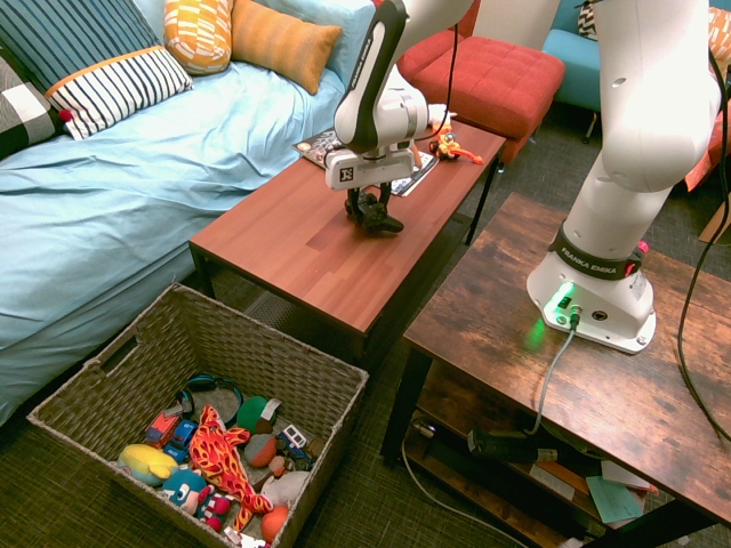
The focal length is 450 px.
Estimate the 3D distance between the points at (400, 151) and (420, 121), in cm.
14.6
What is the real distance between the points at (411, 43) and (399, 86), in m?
0.143
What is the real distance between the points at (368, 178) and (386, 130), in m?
0.211
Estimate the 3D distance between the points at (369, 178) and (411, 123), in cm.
20.0
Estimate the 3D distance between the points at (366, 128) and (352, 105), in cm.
4.6
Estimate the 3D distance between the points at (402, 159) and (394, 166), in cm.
2.3
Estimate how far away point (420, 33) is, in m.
0.652
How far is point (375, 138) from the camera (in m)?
0.757
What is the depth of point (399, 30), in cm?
64.3
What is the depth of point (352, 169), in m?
0.945
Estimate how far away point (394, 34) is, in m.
0.650
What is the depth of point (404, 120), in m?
0.783
